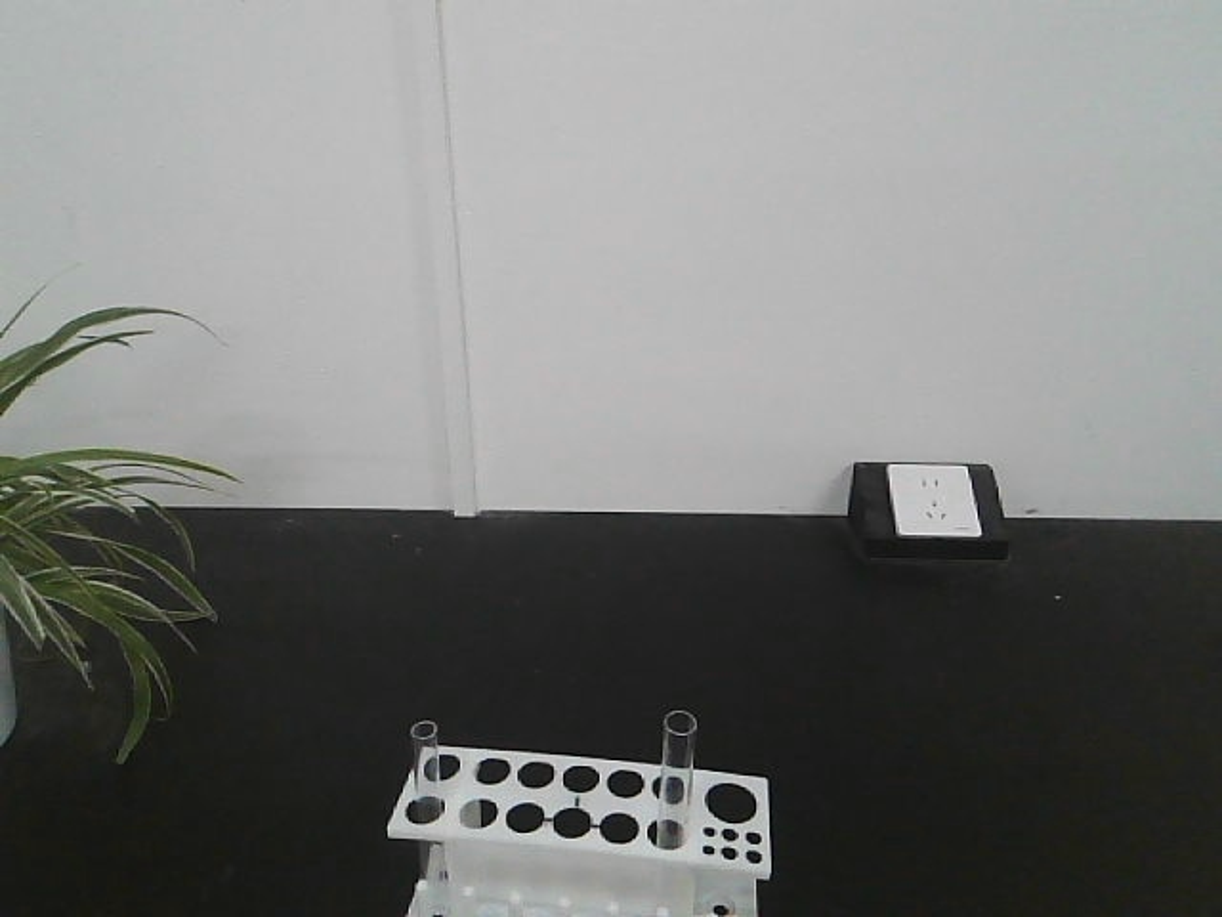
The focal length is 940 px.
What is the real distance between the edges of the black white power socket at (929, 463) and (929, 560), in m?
0.108
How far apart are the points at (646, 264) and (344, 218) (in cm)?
30.7
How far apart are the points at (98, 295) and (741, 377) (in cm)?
68.3
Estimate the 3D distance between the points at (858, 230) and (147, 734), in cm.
78.5
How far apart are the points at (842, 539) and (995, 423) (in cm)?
20.9
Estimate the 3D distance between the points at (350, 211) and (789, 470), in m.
0.538
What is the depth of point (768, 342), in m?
0.981
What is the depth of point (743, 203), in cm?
92.5
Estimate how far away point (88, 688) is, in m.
0.802
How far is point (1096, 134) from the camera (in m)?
0.893
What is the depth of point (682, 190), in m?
0.922
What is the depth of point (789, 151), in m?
0.905
